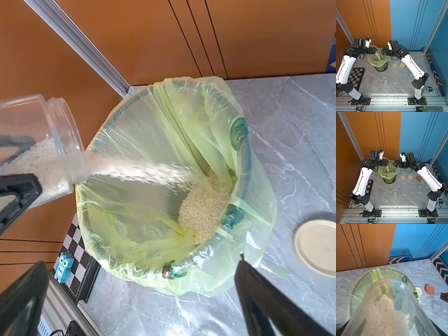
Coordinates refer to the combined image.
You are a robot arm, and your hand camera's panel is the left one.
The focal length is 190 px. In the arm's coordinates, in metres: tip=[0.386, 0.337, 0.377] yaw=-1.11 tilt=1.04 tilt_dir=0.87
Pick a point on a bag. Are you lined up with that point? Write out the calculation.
Bag: at (204, 204)
Going straight down, the gripper lands at: (203, 268)
Offset right in the image ≈ -0.056 m
Offset up in the image ≈ 0.110 m
Image right, in the arm's axes = (cos(yaw), sin(yaw)) = (cos(-1.11), sin(-1.11)) = (0.445, -0.896)
Image up, in the arm's axes = (-sin(yaw), cos(yaw)) = (0.896, 0.445)
Move = offset right * image right + offset up * image up = -0.056 * (0.445, -0.896) + 0.110 * (0.896, 0.445) = (0.074, 0.099) m
Goal = tip + move = (0.386, 0.337) + (0.074, 0.099) = (0.460, 0.436) m
Length of the move = sqrt(0.074^2 + 0.099^2) = 0.124 m
Lined up (within 0.02 m)? 0.124 >= 0.02, so no
